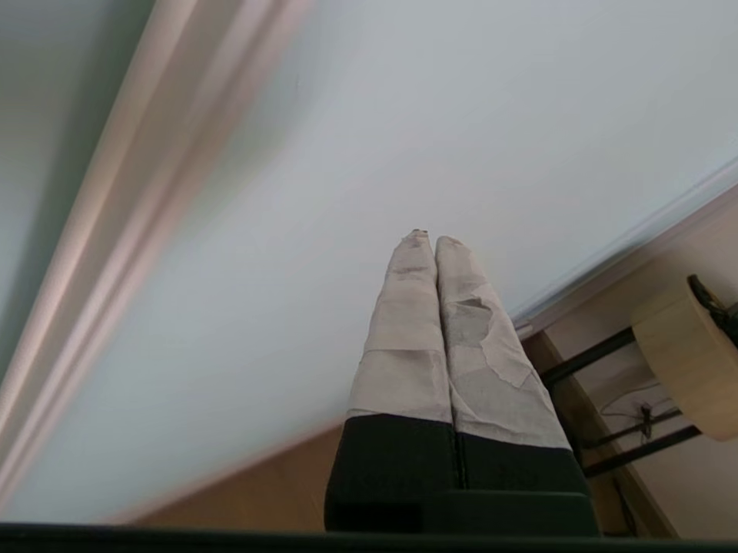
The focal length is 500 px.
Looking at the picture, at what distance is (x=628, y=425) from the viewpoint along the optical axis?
1546 millimetres

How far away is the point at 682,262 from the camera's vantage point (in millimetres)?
1408

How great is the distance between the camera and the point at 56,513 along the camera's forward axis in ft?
1.890

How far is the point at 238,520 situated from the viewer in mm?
854

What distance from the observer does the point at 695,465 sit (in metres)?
1.445

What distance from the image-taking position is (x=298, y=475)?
96.8 cm

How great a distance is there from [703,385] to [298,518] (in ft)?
3.109

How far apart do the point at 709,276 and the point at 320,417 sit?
117.7 cm

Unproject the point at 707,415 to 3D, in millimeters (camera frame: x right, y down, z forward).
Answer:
(794, 325, 1123)

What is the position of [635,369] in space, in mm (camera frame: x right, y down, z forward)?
(847, 297, 1537)

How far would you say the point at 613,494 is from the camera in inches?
59.74

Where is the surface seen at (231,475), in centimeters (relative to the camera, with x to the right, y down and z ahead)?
(-24.4, 35.2, 88.3)

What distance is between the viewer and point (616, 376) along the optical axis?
1.579m

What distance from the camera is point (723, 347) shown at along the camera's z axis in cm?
110.3
